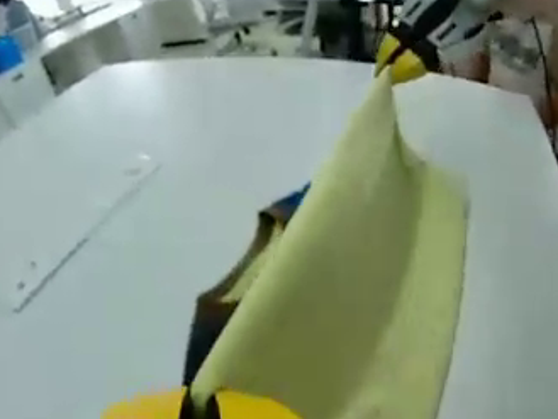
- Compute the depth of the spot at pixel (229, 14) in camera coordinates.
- 3.284 m
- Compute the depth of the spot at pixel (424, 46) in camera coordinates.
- 0.317 m
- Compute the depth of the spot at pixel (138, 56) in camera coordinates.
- 2.732 m
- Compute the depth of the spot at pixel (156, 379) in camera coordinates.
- 0.258 m
